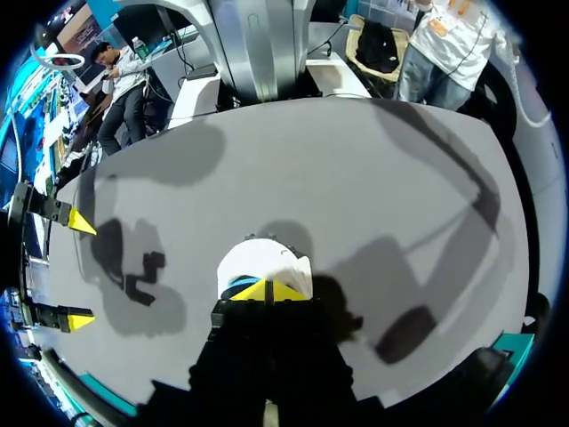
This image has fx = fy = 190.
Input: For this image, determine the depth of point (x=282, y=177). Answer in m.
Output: around 0.254 m
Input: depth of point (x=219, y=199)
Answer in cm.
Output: around 25.3 cm
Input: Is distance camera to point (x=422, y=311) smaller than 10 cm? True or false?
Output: false
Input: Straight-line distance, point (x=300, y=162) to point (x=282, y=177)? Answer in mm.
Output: around 36 mm
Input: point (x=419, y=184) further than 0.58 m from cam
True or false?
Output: false
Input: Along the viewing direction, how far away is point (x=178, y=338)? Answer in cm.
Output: around 19.7 cm
